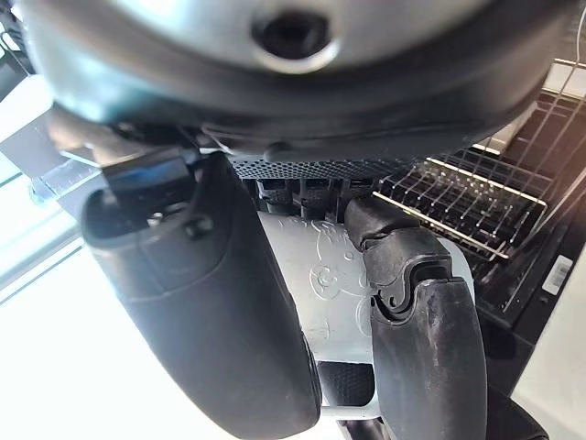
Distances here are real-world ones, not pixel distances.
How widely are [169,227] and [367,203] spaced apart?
72 mm

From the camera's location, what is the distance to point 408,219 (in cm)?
9.0

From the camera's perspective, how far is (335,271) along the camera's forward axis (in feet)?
0.345

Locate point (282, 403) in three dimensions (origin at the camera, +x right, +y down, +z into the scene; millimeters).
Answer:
(-3, 52, 82)

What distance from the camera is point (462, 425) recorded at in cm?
8.0

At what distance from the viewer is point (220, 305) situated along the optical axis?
6.2 cm

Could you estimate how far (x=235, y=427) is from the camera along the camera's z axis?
0.264ft

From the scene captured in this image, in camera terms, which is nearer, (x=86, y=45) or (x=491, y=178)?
(x=86, y=45)

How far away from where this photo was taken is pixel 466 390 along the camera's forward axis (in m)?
0.079

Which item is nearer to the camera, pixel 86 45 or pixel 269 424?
pixel 86 45

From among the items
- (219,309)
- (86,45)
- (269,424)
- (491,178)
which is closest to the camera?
(86,45)

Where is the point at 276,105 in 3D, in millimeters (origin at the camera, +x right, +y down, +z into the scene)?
(-3, -21, 47)

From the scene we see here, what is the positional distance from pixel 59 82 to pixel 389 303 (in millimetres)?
91

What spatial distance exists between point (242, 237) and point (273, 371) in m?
0.041

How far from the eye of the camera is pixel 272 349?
0.074 m

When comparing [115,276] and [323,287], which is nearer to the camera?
[115,276]

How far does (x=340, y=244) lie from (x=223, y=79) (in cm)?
7.7

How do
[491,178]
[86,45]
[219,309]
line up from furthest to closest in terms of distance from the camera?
[491,178]
[219,309]
[86,45]

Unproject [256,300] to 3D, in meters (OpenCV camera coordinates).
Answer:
(-0.009, 0.017, 0.068)

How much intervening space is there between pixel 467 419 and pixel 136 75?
0.377 feet

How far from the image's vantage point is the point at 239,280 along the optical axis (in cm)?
6.3

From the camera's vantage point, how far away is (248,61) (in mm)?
42
